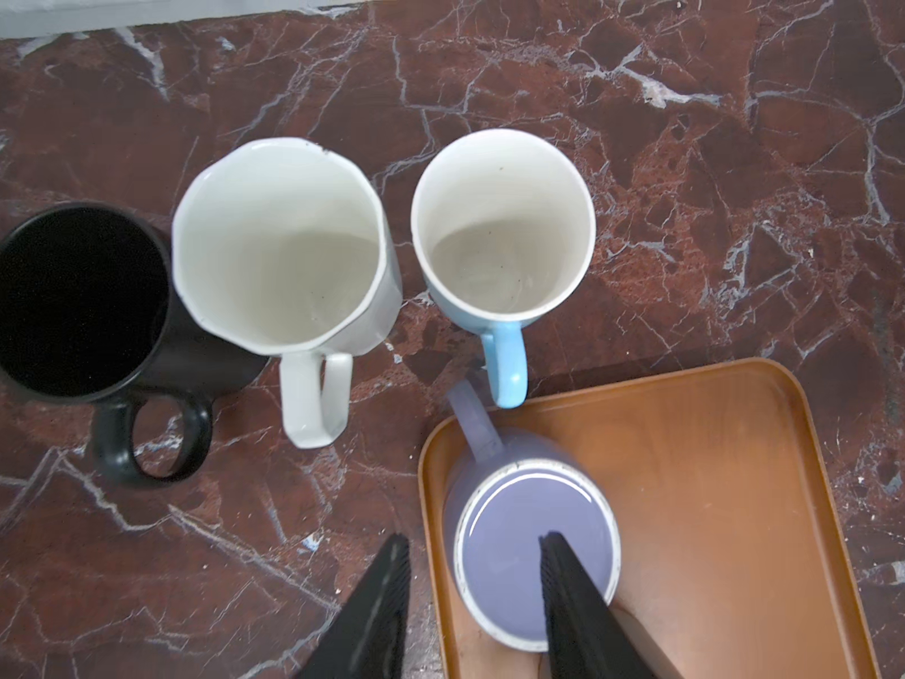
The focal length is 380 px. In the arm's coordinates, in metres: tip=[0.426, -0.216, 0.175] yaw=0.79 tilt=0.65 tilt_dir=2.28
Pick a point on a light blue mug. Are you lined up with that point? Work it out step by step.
Light blue mug: pixel (502, 210)
Going straight down, the gripper lands at: (461, 492)
Offset right in the image ~ 0.024 m
Offset up in the image ~ 0.142 m
Image right, in the arm's axes = (cos(yaw), sin(yaw)) = (cos(0.79), sin(0.79)) = (0.704, 0.710)
Image up, in the arm's axes = (-sin(yaw), cos(yaw)) = (-0.710, 0.704)
Move = offset right * image right + offset up * image up = 0.024 * (0.704, 0.710) + 0.142 * (-0.710, 0.704) = (-0.084, 0.117) m
Target = tip + move = (0.426, -0.216) + (-0.084, 0.117) = (0.342, -0.099) m
Distance to move = sqrt((-0.084)**2 + 0.117**2) = 0.144 m
Lined up (within 0.02 m)? 0.144 >= 0.02, so no
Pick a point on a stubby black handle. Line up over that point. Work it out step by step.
Stubby black handle: pixel (113, 416)
Going straight down, the gripper lands at: (461, 492)
Offset right in the image ~ -0.157 m
Offset up in the image ~ 0.033 m
Image right, in the arm's axes = (cos(yaw), sin(yaw)) = (cos(0.79), sin(0.79)) = (0.704, 0.710)
Image up, in the arm's axes = (-sin(yaw), cos(yaw)) = (-0.710, 0.704)
Move = offset right * image right + offset up * image up = -0.157 * (0.704, 0.710) + 0.033 * (-0.710, 0.704) = (-0.134, -0.088) m
Target = tip + move = (0.426, -0.216) + (-0.134, -0.088) = (0.292, -0.304) m
Distance to move = sqrt((-0.134)**2 + (-0.088)**2) = 0.160 m
Already lined up (within 0.02 m)? 0.160 >= 0.02, so no
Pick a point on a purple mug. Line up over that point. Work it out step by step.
Purple mug: pixel (521, 491)
Going straight down, the gripper lands at: (461, 492)
Offset right in the image ~ 0.026 m
Offset up in the image ~ 0.002 m
Image right, in the arm's axes = (cos(yaw), sin(yaw)) = (cos(0.79), sin(0.79)) = (0.704, 0.710)
Image up, in the arm's axes = (-sin(yaw), cos(yaw)) = (-0.710, 0.704)
Move = offset right * image right + offset up * image up = 0.026 * (0.704, 0.710) + 0.002 * (-0.710, 0.704) = (0.017, 0.020) m
Target = tip + move = (0.426, -0.216) + (0.017, 0.020) = (0.443, -0.196) m
Distance to move = sqrt(0.017**2 + 0.020**2) = 0.026 m
Already lined up (within 0.02 m)? 0.026 >= 0.02, so no
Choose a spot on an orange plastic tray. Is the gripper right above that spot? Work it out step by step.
Orange plastic tray: pixel (694, 446)
Going straight down, the gripper lands at: (461, 492)
Offset right in the image ~ 0.165 m
Offset up in the image ~ 0.011 m
Image right, in the arm's axes = (cos(yaw), sin(yaw)) = (cos(0.79), sin(0.79)) = (0.704, 0.710)
Image up, in the arm's axes = (-sin(yaw), cos(yaw)) = (-0.710, 0.704)
Move = offset right * image right + offset up * image up = 0.165 * (0.704, 0.710) + 0.011 * (-0.710, 0.704) = (0.108, 0.125) m
Target = tip + move = (0.426, -0.216) + (0.108, 0.125) = (0.534, -0.091) m
Distance to move = sqrt(0.108**2 + 0.125**2) = 0.165 m
Lined up (within 0.02 m)? 0.165 >= 0.02, so no
